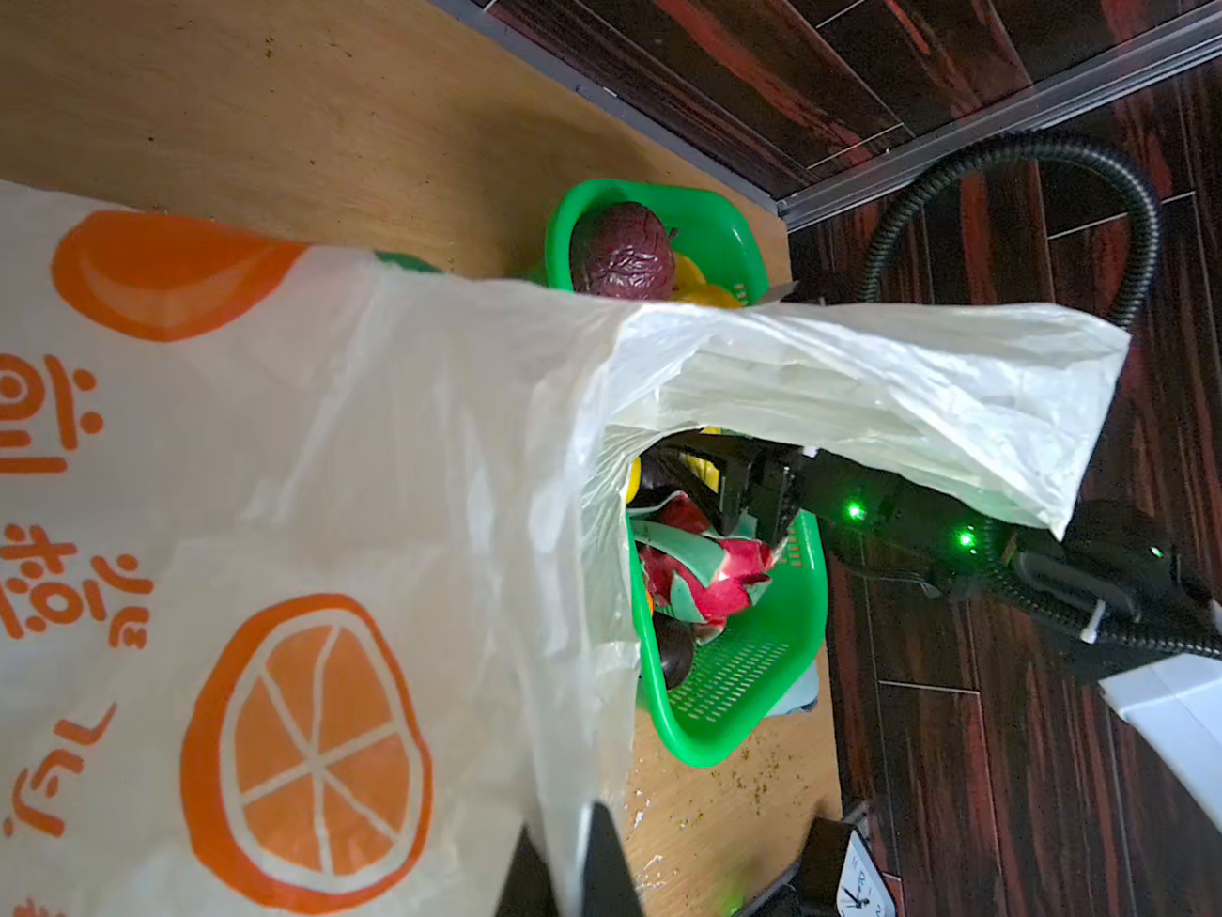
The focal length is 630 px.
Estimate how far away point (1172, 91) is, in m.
0.597
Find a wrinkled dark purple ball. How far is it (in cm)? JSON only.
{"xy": [619, 239], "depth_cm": 38.4}
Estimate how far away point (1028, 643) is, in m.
0.670
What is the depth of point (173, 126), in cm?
32.3
